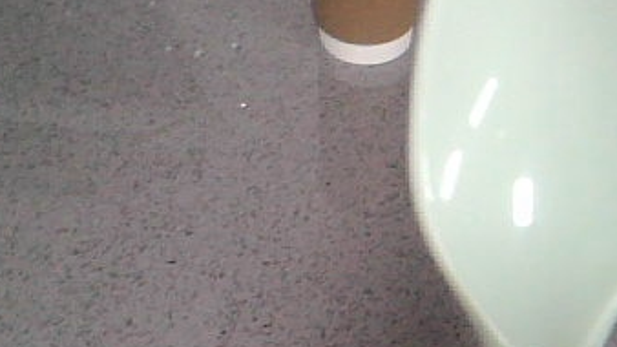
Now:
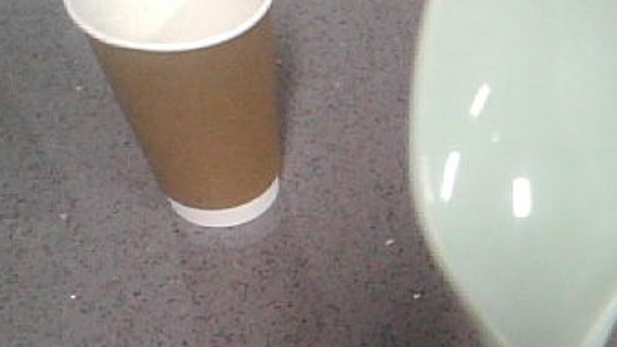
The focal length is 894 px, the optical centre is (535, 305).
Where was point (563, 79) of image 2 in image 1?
moved
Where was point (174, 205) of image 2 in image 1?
[325, 40]
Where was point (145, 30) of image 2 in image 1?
out of view
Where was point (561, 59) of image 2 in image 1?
moved
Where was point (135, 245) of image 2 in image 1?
[293, 72]
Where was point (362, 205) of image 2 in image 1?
hidden
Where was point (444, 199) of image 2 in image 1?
moved
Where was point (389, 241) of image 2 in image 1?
hidden
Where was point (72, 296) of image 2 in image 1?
[242, 105]
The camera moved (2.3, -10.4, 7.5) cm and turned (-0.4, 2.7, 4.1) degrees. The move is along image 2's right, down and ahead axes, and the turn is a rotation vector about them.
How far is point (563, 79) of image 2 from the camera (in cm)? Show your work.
Same point in image 1: it moved, so can't triangulate
Depth by eye ≈ 13.8 cm
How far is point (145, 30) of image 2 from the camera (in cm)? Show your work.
Same point in image 1: out of view, so can't triangulate
Depth by eye ≈ 41.7 cm
